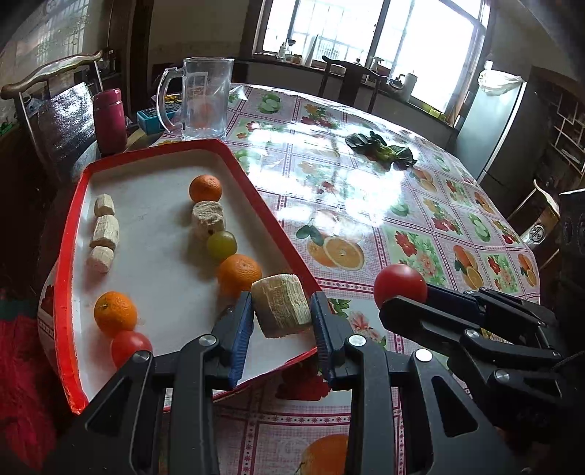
Input: Which way do you tap the pale ridged fruit chunk, right or left in this view, to open the gap between it and the dark red flask?
Options: left | right
Output: right
Input: To pass between the pale ridged fruit chunk and the dark red flask without going around either, which side of the pale ridged fruit chunk should the fingers skim past, right or left?
Options: right | left
Output: left
Input: If you listed the objects in the order a Hebrew reader scans a line, which comes last, the green grape located at 221,243 or the small tomato located at 130,346?
Options: the green grape | the small tomato
Output: the small tomato
Input: When the green grape located at 221,243 is spotted after the small tomato located at 130,346 during a straight side-to-side glance across the photo, toward which side, right or left, is the glance moving?
Options: right | left
Output: right
